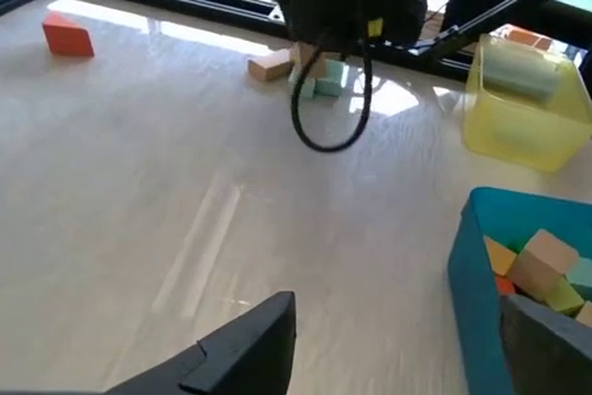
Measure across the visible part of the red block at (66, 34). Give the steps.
Actual size ≈ 4.2 cm
Opposite edges: (45, 34), (88, 34)
Size in the image = 88 − 45 = 43 px
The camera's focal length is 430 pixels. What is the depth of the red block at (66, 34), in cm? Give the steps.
Distance = focal length × actual size / size in the image = 430 × 4.2 / 43 = 42.0 cm
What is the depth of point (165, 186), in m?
0.352
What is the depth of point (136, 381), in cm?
6.3
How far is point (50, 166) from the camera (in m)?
0.341
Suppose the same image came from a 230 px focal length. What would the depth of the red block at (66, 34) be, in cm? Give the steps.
Distance = focal length × actual size / size in the image = 230 × 4.2 / 43 = 22.5 cm
